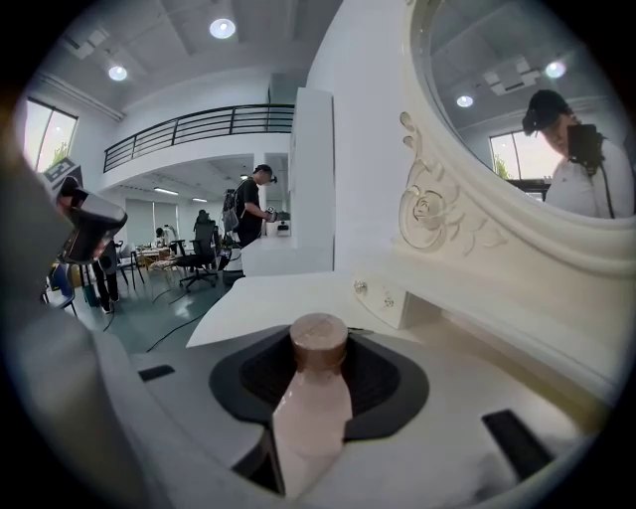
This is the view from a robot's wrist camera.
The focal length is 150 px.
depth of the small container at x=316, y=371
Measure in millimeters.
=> About 85 mm
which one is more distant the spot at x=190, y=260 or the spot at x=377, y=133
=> The spot at x=190, y=260
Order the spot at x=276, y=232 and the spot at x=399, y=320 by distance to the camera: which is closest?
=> The spot at x=399, y=320
